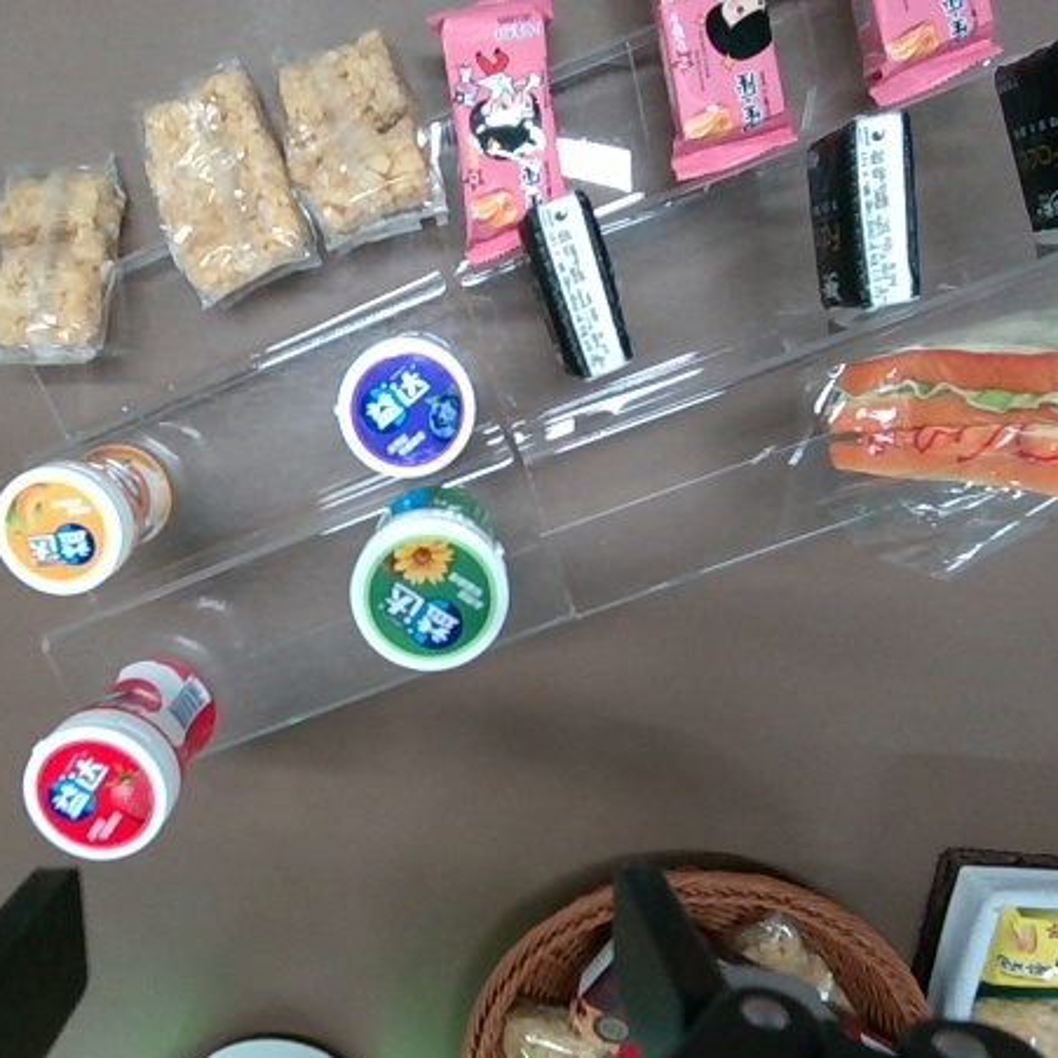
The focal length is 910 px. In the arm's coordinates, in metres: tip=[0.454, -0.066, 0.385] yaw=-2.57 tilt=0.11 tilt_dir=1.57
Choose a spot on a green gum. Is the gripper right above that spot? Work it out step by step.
Green gum: pixel (428, 585)
Spot straight below the gripper: (416, 614)
Offset right in the image ≈ 0.004 m
Offset up in the image ≈ 0.010 m
Image right, in the arm's axes = (cos(yaw), sin(yaw)) = (cos(-2.57), sin(-2.57)) = (-0.841, -0.541)
Image up, in the arm's axes = (-sin(yaw), cos(yaw)) = (0.541, -0.841)
Move = offset right × image right + offset up × image up = 0.004 × (-0.841, -0.541) + 0.010 × (0.541, -0.841) = (0.002, -0.011) m
New position = tip + move = (0.454, -0.066) + (0.002, -0.011) = (0.456, -0.077) m
Distance to move = √(0.002² + (-0.011)²) = 0.011 m
Lined up (within 0.02 m)? 0.011 < 0.02, so yes
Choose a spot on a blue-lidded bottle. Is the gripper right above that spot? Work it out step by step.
Blue-lidded bottle: pixel (404, 407)
Spot straight below the gripper: (416, 614)
Offset right in the image ≈ -0.007 m
Offset up in the image ≈ 0.067 m
Image right, in the arm's axes = (cos(yaw), sin(yaw)) = (cos(-2.57), sin(-2.57)) = (-0.841, -0.541)
Image up, in the arm's axes = (-sin(yaw), cos(yaw)) = (0.541, -0.841)
Move = offset right × image right + offset up × image up = -0.007 × (-0.841, -0.541) + 0.067 × (0.541, -0.841) = (0.042, -0.053) m
New position = tip + move = (0.454, -0.066) + (0.042, -0.053) = (0.496, -0.119) m
Distance to move = √(0.042² + (-0.053)²) = 0.068 m
Lined up (within 0.02 m)? 0.068 ≥ 0.02, so no
